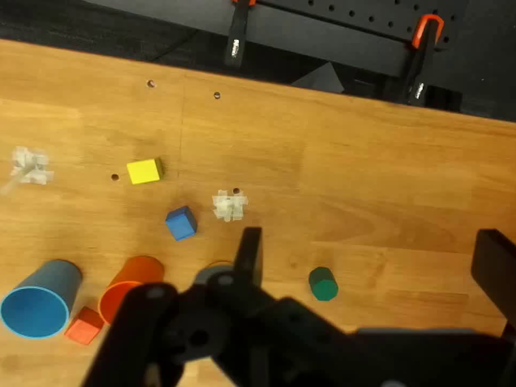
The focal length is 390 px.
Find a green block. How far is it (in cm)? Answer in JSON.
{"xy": [322, 284], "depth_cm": 58.1}
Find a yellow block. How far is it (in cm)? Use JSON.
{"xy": [145, 171], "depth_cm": 49.7}
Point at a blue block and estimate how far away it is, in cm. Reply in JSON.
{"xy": [182, 222], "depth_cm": 52.7}
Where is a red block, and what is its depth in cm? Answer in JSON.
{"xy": [85, 326], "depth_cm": 56.5}
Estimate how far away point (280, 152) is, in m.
0.542
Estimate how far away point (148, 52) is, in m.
1.151
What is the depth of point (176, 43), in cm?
115.3
